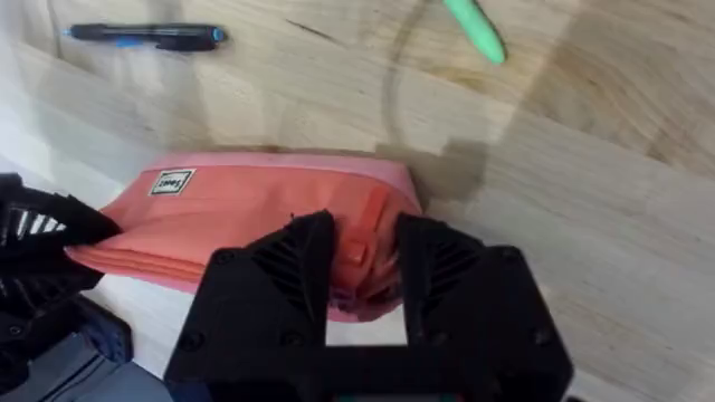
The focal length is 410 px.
### Could you check which is nearer to the camera, the green pen seen at x=475, y=27 or the spot at pixel x=191, y=166?
Pretty sure it's the green pen seen at x=475, y=27.

### Could you check which is nearer to the camera, the spot at pixel x=298, y=82 or the spot at pixel x=63, y=21?
Pretty sure it's the spot at pixel x=298, y=82.

### What distance separates the spot at pixel x=359, y=188 from the camera, in metres?
Maybe 0.219 m.

### Camera-to-spot at pixel x=577, y=243 range, in metres?
0.224 m.

### Say the depth of the spot at pixel x=345, y=174. [metres]
0.228 m or so.

### Need depth of the spot at pixel x=190, y=245 from the camera. [metres]
Looks like 0.223 m.

